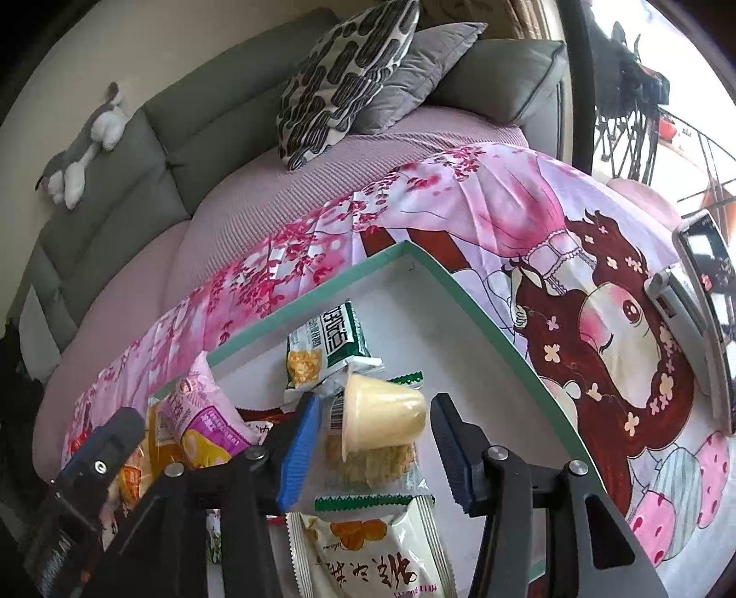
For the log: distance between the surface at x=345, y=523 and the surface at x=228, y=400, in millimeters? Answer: 102 mm
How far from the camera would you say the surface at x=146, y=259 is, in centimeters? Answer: 62.0 cm
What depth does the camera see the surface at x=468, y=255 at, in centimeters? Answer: 22.5 cm
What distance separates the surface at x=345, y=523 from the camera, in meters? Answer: 0.121 m
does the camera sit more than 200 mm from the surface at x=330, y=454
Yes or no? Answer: no
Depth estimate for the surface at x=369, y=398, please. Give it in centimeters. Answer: 11.7 cm
